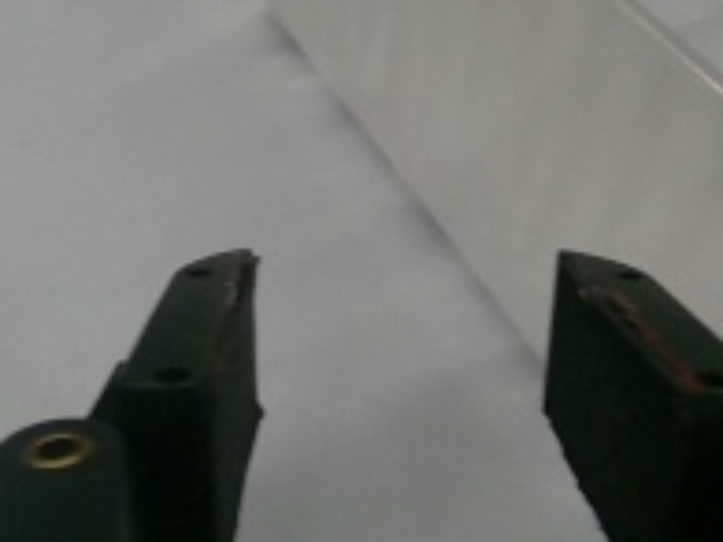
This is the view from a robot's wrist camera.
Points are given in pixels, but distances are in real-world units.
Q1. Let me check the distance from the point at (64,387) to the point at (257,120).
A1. Roughly 9.5 centimetres.

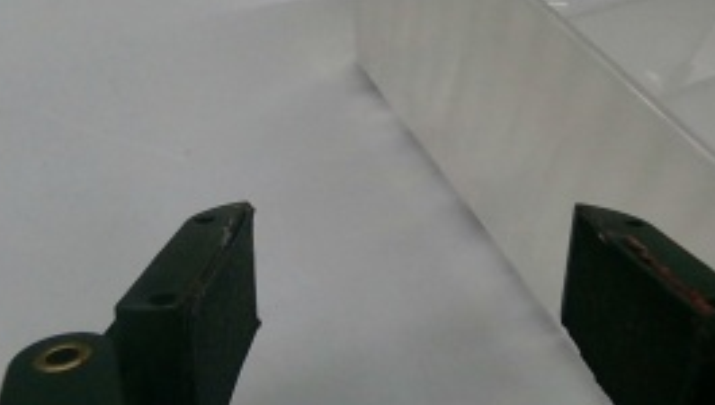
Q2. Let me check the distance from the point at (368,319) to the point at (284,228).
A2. Roughly 4.6 centimetres.

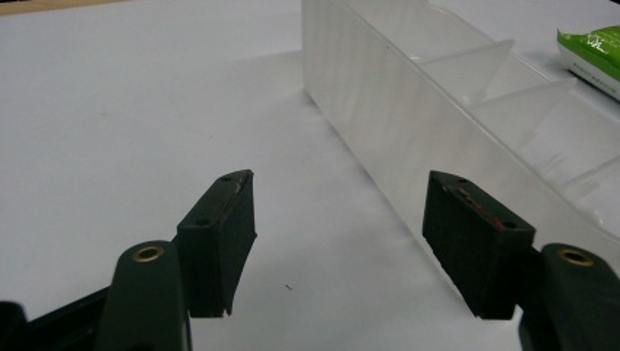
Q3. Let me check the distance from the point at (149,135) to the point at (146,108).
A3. Roughly 2.9 centimetres.

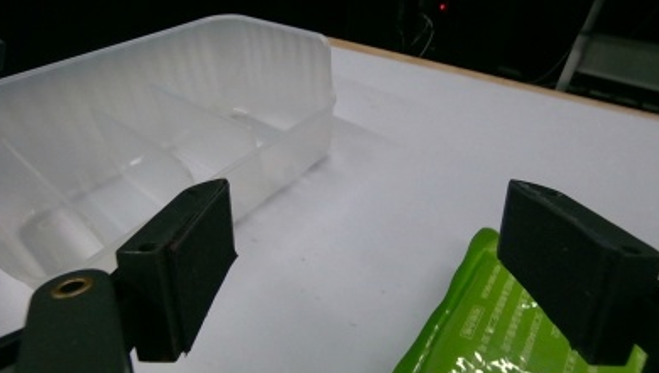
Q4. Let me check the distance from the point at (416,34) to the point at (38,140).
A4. Roughly 180.2 centimetres.

